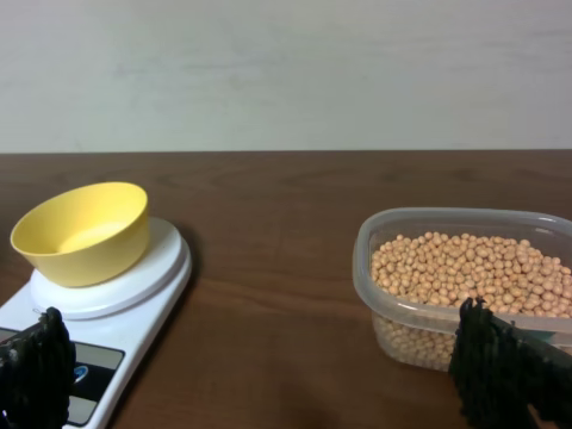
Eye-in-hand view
### Say whether the arm needs to shift left or right to align with the pale yellow bowl at [81, 236].
Left

### am i left of the white scale at [114, 311]
No

### Please estimate how far the pale yellow bowl at [81, 236] lies ahead of the gripper tips along its pointing axis. A rough figure will do. Spell it out.
Twenty-six centimetres

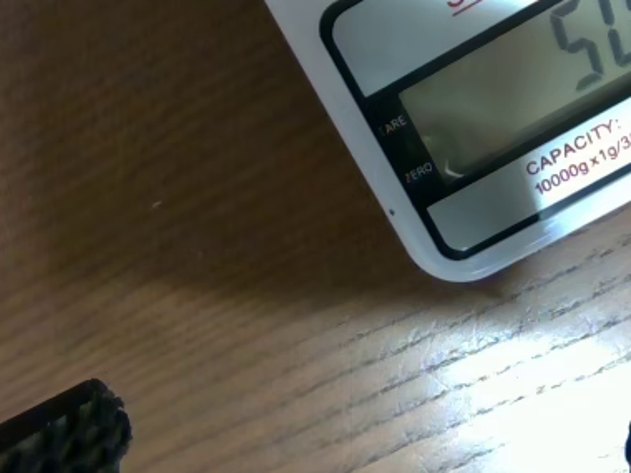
### Say whether the arm needs to shift left or right to align with the scale at [542, 63].
Right

### am i left of the display at [580, 48]
Yes

### Please estimate how far the scale at [542, 63] lies ahead of the gripper tips along its pointing axis. A rough figure will do. Spell it out.
Three centimetres

